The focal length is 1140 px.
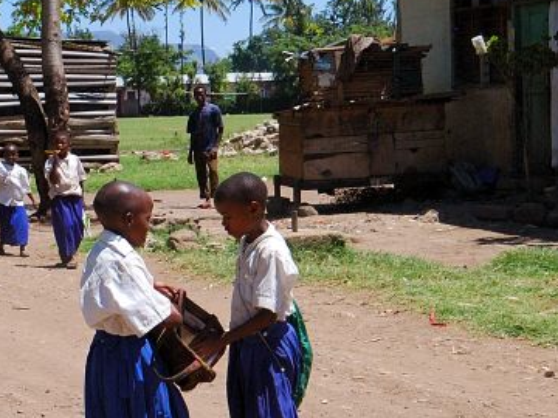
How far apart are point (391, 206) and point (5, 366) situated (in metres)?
9.14

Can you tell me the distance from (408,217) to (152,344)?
10451mm

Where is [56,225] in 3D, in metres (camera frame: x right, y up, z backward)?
(-2.31, -0.17, -11.74)

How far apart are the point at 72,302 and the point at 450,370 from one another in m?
3.87

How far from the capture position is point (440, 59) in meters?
17.6

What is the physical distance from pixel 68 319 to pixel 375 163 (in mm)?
7332

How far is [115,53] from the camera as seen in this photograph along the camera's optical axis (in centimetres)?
2328

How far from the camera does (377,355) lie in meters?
7.50

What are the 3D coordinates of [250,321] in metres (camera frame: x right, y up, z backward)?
(-0.11, -0.42, -4.31)

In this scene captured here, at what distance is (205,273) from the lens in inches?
424

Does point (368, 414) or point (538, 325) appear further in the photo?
point (538, 325)

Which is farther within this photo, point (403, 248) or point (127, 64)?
point (127, 64)

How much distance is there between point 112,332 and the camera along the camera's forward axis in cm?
417

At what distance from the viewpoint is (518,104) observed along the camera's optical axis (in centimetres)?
1593

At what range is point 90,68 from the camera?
23.9 metres

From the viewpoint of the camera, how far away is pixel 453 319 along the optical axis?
830cm

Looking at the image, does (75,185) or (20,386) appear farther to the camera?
(75,185)

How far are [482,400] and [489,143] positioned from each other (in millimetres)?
10593

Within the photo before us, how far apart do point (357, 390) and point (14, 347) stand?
2.61m

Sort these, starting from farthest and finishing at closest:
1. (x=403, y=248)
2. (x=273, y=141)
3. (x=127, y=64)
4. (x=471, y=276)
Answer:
(x=127, y=64) → (x=273, y=141) → (x=403, y=248) → (x=471, y=276)

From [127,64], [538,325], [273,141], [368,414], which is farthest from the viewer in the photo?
[127,64]

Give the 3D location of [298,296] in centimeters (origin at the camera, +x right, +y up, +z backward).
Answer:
(16, -72, -947)

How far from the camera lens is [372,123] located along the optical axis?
50.4ft
